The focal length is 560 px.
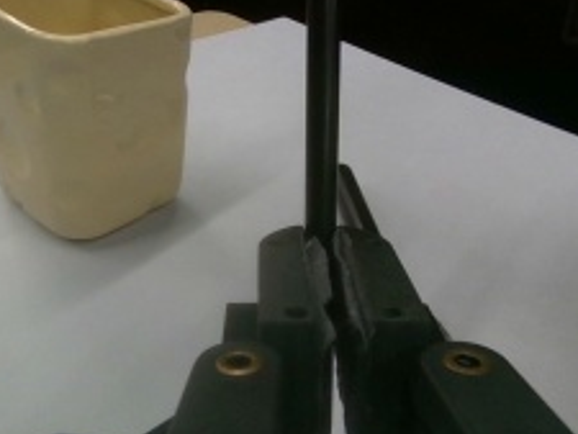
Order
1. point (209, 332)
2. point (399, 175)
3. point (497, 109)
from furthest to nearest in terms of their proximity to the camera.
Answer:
point (497, 109) → point (399, 175) → point (209, 332)

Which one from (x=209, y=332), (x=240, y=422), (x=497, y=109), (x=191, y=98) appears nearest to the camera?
(x=240, y=422)

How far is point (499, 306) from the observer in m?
0.298

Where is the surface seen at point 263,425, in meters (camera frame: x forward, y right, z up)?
(0.060, -0.003, -0.023)

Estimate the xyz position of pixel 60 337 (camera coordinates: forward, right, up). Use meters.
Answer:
(0.232, -0.098, -0.052)

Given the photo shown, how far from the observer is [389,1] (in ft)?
2.922

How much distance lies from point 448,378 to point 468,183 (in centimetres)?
34.7

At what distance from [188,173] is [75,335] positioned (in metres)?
0.140

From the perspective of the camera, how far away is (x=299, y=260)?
0.316 feet

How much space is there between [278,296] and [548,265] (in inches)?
11.64

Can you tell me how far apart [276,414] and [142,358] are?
7.23 inches

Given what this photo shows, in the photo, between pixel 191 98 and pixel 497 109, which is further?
pixel 497 109

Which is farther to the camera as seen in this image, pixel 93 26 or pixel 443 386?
pixel 93 26

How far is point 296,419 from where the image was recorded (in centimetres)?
7.9

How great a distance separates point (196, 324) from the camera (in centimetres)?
25.2

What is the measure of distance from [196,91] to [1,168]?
0.195 metres

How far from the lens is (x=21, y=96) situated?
0.768 ft

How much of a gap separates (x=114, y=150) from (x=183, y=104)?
0.148ft

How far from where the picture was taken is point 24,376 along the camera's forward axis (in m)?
0.214

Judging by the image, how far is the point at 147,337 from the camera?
0.789 ft

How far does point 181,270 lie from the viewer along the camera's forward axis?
0.278 m

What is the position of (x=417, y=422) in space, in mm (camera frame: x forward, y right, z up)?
(77, 18, -29)

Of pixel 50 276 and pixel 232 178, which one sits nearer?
pixel 50 276
